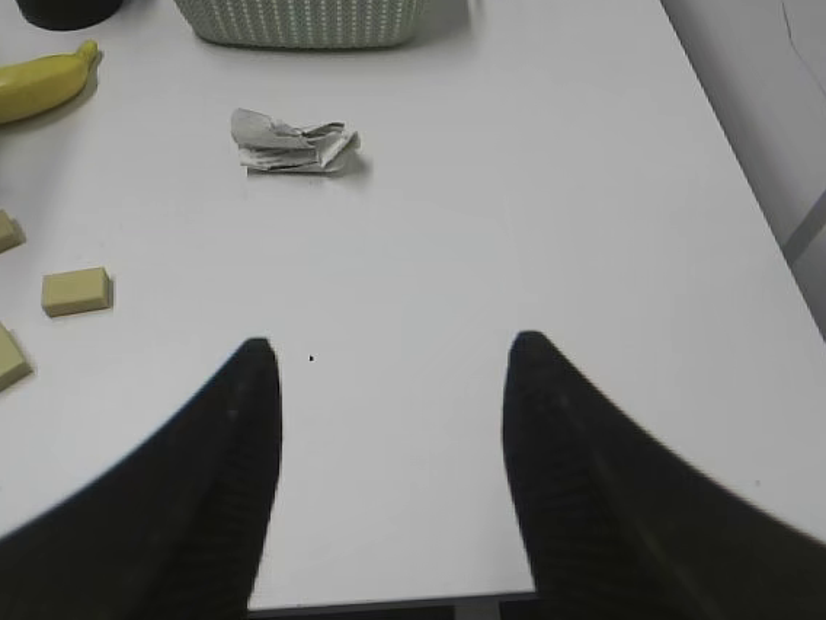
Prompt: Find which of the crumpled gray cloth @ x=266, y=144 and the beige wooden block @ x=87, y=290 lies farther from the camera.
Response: The crumpled gray cloth

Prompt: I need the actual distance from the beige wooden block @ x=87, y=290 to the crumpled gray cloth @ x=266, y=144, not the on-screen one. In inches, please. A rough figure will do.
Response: 5 inches

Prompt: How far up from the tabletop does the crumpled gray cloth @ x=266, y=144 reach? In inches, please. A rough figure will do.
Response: 1 inch

